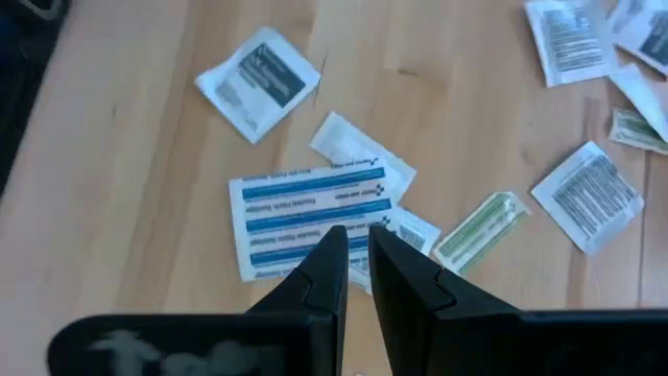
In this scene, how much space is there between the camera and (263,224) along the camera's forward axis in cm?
18.7

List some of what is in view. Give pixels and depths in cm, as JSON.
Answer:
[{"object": "blue-striped packet", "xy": [308, 209], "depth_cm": 19.0}]

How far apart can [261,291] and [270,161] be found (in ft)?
0.234

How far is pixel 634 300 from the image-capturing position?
19.8 cm

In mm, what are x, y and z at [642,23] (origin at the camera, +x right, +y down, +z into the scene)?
(204, -106, 221)

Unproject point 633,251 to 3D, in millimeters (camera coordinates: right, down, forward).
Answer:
(181, 40, 202)

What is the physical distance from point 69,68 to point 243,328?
0.731 feet

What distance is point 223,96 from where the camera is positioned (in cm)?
19.4

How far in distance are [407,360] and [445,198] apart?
13.7 centimetres

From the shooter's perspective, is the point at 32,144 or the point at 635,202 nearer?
the point at 32,144

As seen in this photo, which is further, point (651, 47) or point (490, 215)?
point (651, 47)

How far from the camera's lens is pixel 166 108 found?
191mm

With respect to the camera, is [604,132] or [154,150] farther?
[604,132]

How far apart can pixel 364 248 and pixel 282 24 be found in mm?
141

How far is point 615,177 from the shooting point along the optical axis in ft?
0.662

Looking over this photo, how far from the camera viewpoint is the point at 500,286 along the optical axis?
0.193 metres

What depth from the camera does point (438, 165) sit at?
20.0 cm

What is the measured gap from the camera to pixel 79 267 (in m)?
0.176
